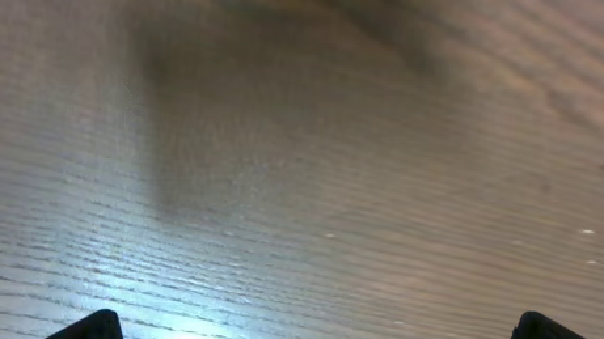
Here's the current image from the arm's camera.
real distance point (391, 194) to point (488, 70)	7.7 cm
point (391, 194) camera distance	20.1 cm
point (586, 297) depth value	22.9 cm
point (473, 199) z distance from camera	21.0 cm
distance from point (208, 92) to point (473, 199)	13.6 cm
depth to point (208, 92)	18.1 cm
